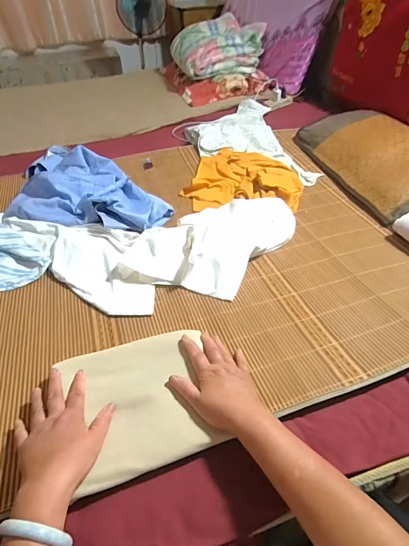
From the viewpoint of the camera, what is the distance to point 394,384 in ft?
1.724

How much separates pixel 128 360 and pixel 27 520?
23.5 cm

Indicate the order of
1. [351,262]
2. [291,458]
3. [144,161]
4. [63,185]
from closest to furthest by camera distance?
[291,458]
[351,262]
[63,185]
[144,161]

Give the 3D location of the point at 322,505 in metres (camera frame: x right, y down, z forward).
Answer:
(0.119, 0.235, 0.349)

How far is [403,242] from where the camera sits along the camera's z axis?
796mm

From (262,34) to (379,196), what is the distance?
133.2 centimetres

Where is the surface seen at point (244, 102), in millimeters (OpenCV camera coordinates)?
(170, -714, 1446)

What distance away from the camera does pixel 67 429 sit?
431 millimetres

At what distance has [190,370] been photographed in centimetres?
52.4

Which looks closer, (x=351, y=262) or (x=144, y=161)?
(x=351, y=262)

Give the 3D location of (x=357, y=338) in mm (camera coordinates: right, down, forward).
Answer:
(265, 114, 595)

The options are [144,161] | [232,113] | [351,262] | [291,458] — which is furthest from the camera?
[232,113]

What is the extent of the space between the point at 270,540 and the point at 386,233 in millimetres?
690

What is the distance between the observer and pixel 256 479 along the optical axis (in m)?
0.436

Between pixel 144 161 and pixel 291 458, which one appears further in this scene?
pixel 144 161

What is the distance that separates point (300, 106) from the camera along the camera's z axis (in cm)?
151.0

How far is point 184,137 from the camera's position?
1.315 meters

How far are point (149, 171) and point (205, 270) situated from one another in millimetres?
567

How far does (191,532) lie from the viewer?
1.324 feet

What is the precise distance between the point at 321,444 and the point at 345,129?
1.001 metres

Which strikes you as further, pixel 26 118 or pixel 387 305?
pixel 26 118

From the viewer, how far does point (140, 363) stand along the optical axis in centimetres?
54.1

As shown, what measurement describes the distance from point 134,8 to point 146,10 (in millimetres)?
72
